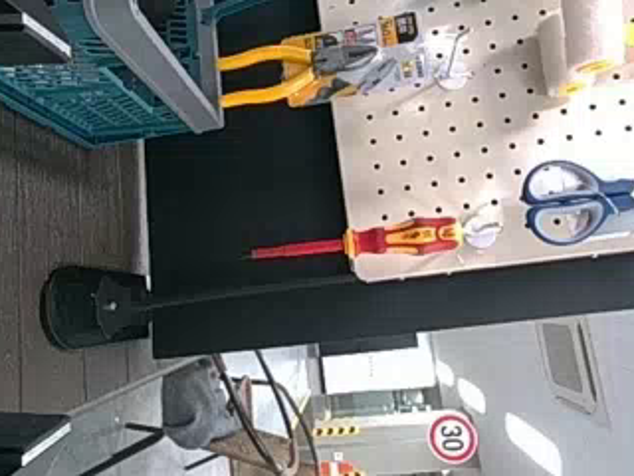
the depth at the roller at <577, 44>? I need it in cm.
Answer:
approximately 38.9 centimeters
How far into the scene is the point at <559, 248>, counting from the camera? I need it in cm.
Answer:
approximately 45.7 centimeters
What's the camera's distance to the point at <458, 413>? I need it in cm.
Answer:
approximately 431.5 centimeters
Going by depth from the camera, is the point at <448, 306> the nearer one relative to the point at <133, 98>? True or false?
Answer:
false
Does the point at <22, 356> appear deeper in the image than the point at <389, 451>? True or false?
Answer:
false
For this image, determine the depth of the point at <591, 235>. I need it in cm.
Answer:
approximately 38.2 centimeters
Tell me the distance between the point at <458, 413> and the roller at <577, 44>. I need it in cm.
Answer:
approximately 450.8 centimeters
